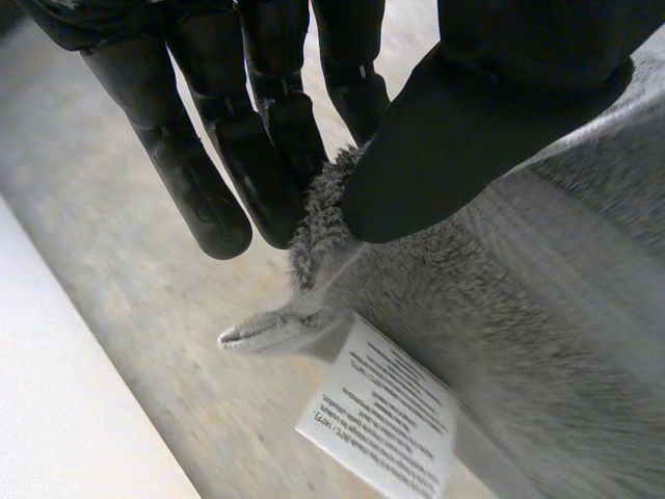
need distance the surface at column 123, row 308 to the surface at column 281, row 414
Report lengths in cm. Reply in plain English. That's roughly 32.4 centimeters.
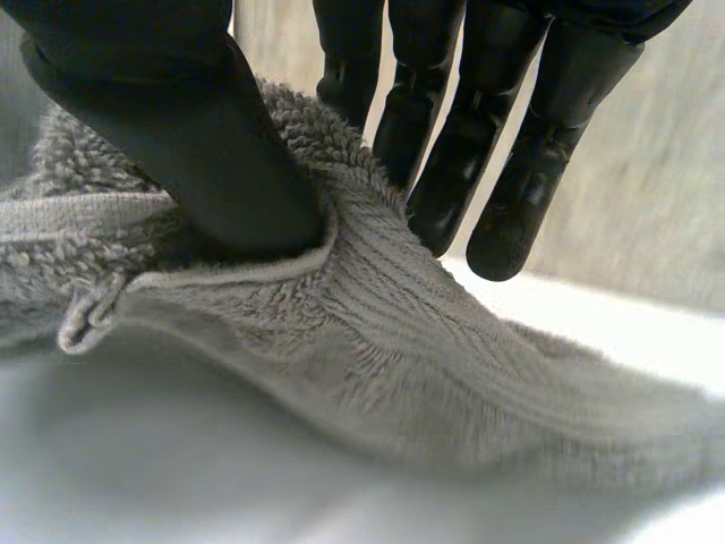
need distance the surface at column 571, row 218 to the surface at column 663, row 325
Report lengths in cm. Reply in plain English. That's roughly 17.0 centimeters.
